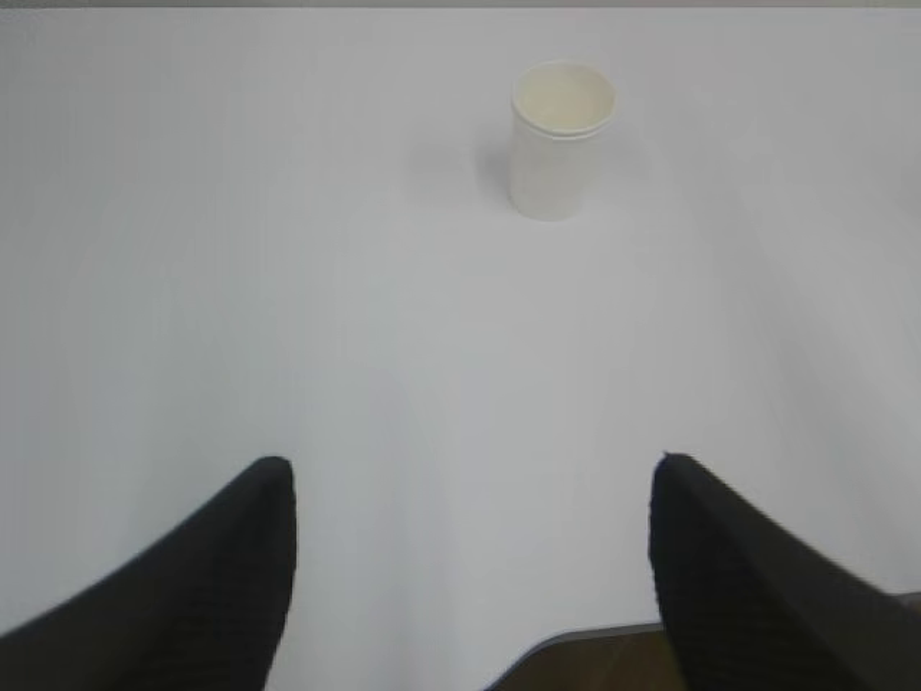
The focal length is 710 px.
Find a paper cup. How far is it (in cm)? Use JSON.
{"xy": [560, 138], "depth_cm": 43.9}
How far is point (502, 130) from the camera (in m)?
0.568
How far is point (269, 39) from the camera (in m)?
0.625
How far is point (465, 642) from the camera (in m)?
0.332
